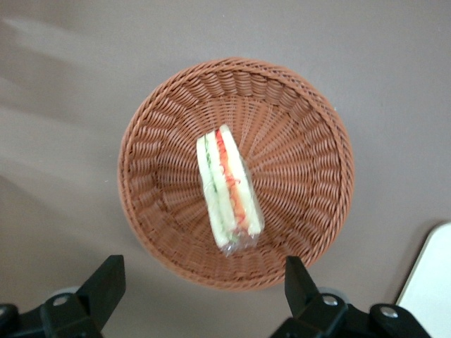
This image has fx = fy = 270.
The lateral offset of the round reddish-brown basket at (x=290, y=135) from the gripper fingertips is 10 centimetres right.
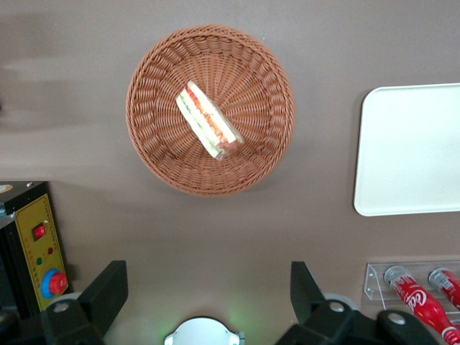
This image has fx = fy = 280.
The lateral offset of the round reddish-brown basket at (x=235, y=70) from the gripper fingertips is 2 centimetres right.
